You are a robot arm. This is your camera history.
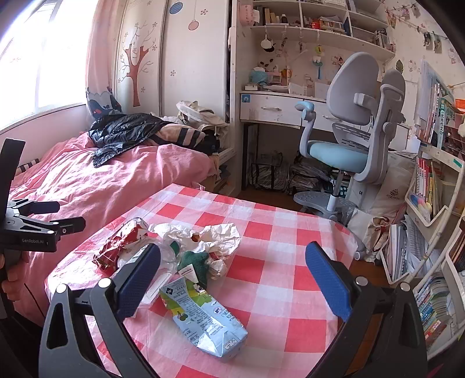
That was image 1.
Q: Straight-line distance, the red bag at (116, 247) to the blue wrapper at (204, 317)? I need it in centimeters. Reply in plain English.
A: It comes to 18.6 centimetres.
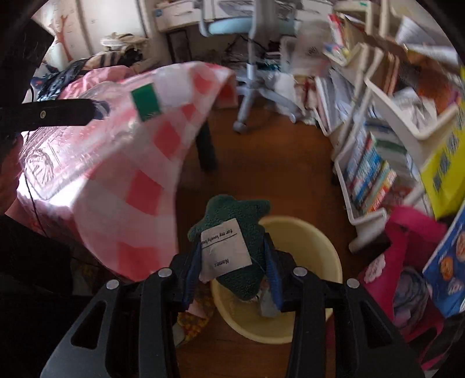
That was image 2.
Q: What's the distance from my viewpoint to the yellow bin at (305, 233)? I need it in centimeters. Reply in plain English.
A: Approximately 29.2 centimetres.
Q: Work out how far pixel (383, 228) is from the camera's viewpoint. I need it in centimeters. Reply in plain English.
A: Around 30.9 centimetres.
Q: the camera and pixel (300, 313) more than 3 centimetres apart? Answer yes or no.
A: yes
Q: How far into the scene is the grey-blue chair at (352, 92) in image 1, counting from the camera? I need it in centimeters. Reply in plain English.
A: Close to 46.8 centimetres.
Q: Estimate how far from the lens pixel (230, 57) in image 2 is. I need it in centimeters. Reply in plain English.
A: I'd estimate 117.7 centimetres.
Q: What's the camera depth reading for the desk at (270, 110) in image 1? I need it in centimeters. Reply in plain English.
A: 105.5 centimetres or so.
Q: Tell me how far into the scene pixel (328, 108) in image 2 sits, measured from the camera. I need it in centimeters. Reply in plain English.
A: That's 61.3 centimetres.
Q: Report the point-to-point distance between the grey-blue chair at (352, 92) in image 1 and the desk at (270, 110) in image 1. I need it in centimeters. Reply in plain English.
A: About 64.1 centimetres, straight-line.
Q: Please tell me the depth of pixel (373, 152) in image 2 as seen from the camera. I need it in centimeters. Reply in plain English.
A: Pixel (373, 152) in image 2 sits about 40.3 centimetres away.
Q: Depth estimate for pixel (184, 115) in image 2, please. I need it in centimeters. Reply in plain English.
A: Somewhere near 31.5 centimetres.
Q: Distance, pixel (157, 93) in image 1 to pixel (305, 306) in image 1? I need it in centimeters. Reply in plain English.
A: Around 157.8 centimetres.
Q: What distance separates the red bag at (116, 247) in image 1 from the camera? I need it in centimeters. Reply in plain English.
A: Maybe 25.0 centimetres.
